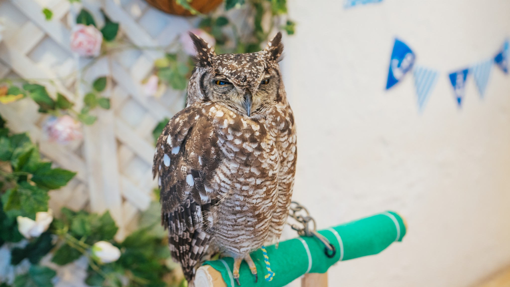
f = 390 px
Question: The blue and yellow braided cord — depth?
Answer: It's roughly 68.4 cm from the lens.

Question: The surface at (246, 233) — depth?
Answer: It's roughly 63.9 cm from the lens.

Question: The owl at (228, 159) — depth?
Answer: It's roughly 57.8 cm from the lens.

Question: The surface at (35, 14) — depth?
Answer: It's roughly 95.3 cm from the lens.

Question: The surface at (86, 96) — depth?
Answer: It's roughly 99.7 cm from the lens.

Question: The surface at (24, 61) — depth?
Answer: It's roughly 94.9 cm from the lens.

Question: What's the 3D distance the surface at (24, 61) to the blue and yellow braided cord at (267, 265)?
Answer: My estimate is 76.0 cm.

